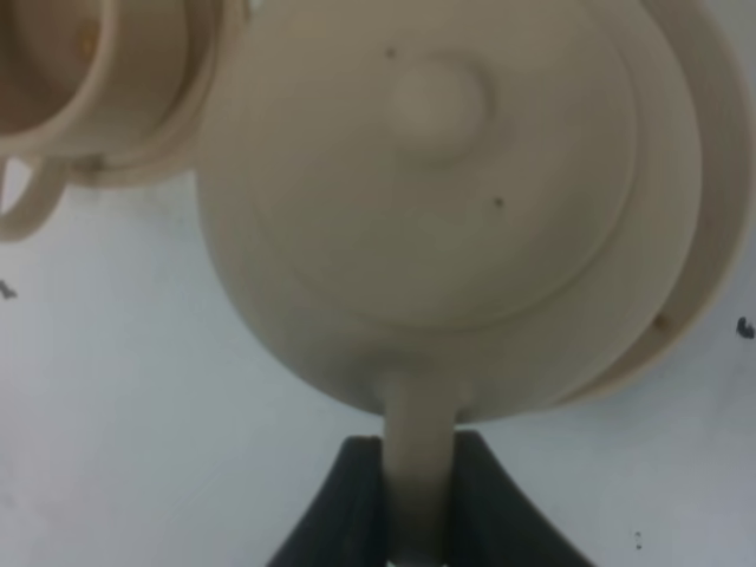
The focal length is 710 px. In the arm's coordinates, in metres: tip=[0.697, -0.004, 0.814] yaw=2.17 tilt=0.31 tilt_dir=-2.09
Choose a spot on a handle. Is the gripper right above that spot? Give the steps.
Handle: at (21, 221)
Spot straight below the gripper: (404, 470)
Error right in the image ~ -0.087 m
Error up in the image ~ 0.041 m
Image right, in the arm's axes = (cos(yaw), sin(yaw)) = (cos(2.17), sin(2.17)) = (-0.564, 0.826)
Image up, in the arm's axes = (-sin(yaw), cos(yaw)) = (-0.826, -0.564)
Move = error right * image right + error up * image up = -0.087 * (-0.564, 0.826) + 0.041 * (-0.826, -0.564) = (0.015, -0.095) m
Target = tip + move = (0.697, -0.004) + (0.015, -0.095) = (0.712, -0.099) m
Length of the move = sqrt(0.015**2 + (-0.095)**2) = 0.096 m
Lined up (within 0.02 m)? 0.096 >= 0.02, so no
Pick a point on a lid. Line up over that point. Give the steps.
Lid: at (427, 171)
Spot straight below the gripper: (404, 470)
Error right in the image ~ 0.003 m
Error up in the image ~ 0.050 m
Image right, in the arm's axes = (cos(yaw), sin(yaw)) = (cos(2.17), sin(2.17)) = (-0.564, 0.826)
Image up, in the arm's axes = (-sin(yaw), cos(yaw)) = (-0.826, -0.564)
Move = error right * image right + error up * image up = 0.003 * (-0.564, 0.826) + 0.050 * (-0.826, -0.564) = (-0.043, -0.026) m
Target = tip + move = (0.697, -0.004) + (-0.043, -0.026) = (0.654, -0.030) m
Length of the move = sqrt((-0.043)**2 + (-0.026)**2) = 0.050 m
Already lined up (within 0.02 m)? 0.050 >= 0.02, so no
